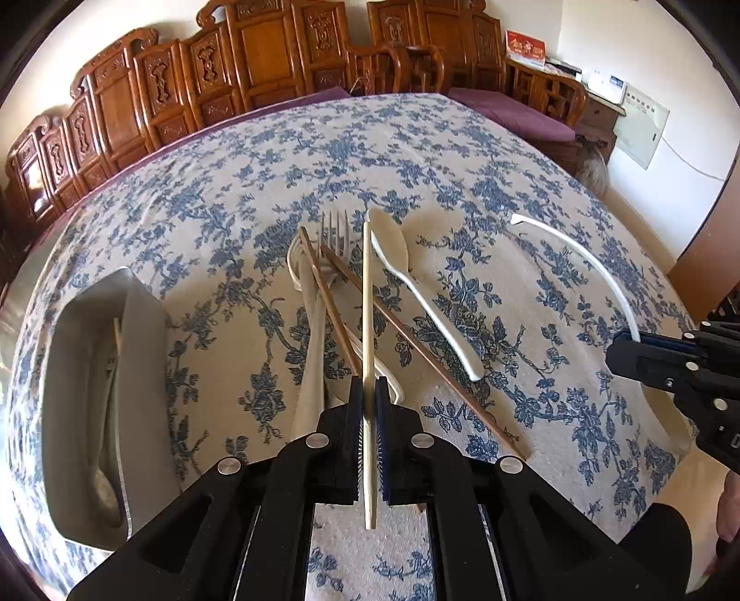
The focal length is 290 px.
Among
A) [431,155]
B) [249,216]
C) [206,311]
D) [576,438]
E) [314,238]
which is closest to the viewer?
[576,438]

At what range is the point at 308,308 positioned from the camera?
19.2cm

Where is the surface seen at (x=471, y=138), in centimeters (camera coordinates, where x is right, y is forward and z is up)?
(16.1, 36.8, 28.0)

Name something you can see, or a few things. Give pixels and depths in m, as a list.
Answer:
- long white curved spatula (600, 266): 0.217 m
- pale chopstick (367, 323): 0.144 m
- blue-flowered table (462, 153): 0.333 m
- metal tray (138, 370): 0.138 m
- metal fork (335, 230): 0.246 m
- cream spoon (391, 245): 0.217 m

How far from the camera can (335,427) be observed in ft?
0.296

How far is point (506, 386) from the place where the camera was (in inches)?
6.47

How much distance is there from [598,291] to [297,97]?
4.090 feet

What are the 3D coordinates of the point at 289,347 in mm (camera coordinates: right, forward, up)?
(-54, 185, -22)

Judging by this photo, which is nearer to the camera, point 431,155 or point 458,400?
point 458,400

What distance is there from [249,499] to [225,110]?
131.9cm

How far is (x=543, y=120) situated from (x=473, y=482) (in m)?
1.212

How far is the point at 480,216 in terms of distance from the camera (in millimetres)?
253

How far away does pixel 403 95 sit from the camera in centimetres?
51.7

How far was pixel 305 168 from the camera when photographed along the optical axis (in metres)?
0.313

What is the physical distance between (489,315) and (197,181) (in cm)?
41.7

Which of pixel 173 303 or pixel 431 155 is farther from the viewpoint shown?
pixel 431 155

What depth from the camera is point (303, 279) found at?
0.196 meters

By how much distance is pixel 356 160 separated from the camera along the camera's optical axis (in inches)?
12.49
